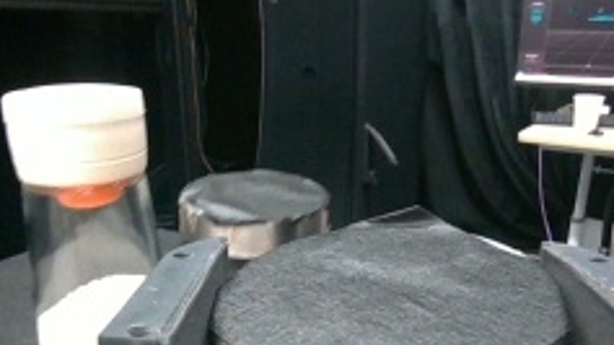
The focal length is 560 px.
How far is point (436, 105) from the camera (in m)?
2.282
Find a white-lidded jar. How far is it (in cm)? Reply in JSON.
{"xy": [76, 128], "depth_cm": 22.6}
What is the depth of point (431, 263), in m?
0.085
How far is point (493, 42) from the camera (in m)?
2.098
